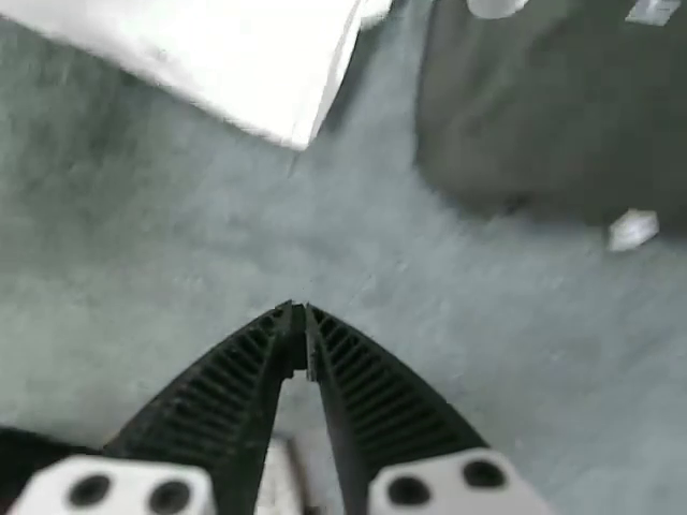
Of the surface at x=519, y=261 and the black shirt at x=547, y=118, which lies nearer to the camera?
black shirt at x=547, y=118
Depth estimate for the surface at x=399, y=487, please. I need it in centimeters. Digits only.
7.5
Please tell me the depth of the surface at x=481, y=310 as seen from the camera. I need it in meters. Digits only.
0.263
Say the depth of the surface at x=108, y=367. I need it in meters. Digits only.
0.264
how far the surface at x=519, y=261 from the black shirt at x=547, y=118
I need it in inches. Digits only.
2.9
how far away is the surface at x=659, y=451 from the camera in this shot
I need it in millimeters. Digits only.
291
